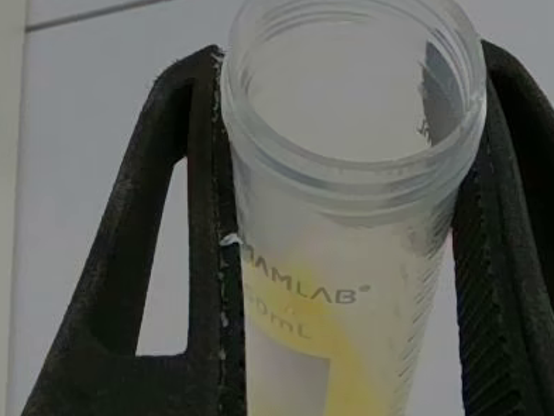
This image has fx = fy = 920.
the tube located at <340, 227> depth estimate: 10.9 centimetres
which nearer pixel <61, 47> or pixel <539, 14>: Pixel <539, 14>
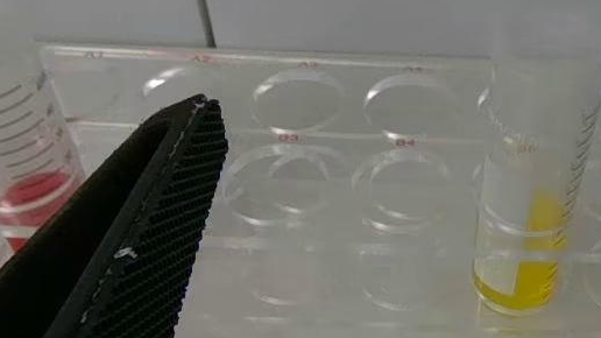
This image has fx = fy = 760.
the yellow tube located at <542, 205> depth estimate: 19.6 centimetres
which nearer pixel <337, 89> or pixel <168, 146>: Pixel <168, 146>
